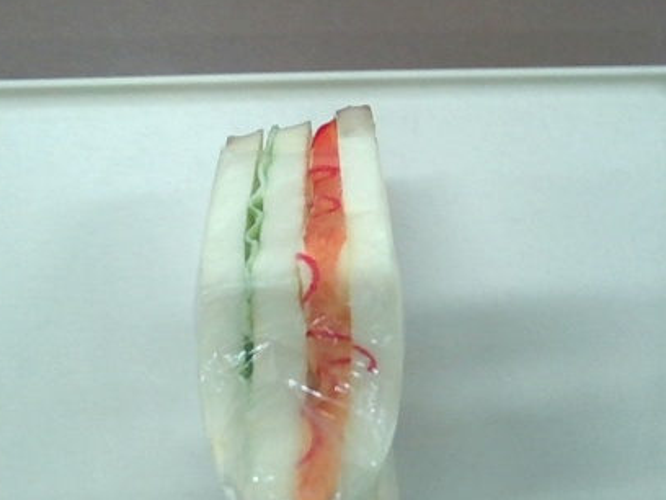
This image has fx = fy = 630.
[request] I'd like the distance from the camera to the tray @ column 552, row 309. Answer in inches.
[reply] About 11.7 in.
[request] Compared with the surface at column 235, row 169, is the sandwich @ column 301, row 343 closer to the camera?
[reply] Yes.
[request] Please tell me the depth of the surface at column 0, row 218 as seen from the camera. Answer in inches.
[reply] About 11.1 in.
[request] If you measured straight from the tray @ column 552, row 309 to the surface at column 235, row 169 with a ruler, what would you get, in inches?
[reply] About 7.1 in.
[request] Based on this photo, what's the distance between the surface at column 0, row 218 and the sandwich @ column 301, row 343, in inches?
[reply] About 7.9 in.
